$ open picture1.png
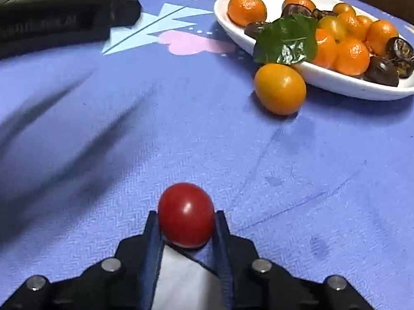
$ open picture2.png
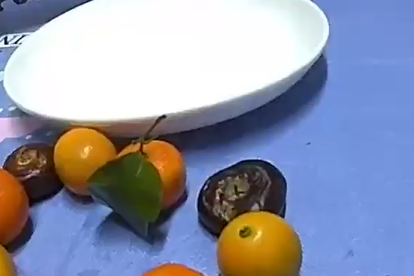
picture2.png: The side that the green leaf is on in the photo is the left.
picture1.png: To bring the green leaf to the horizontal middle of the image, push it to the left.
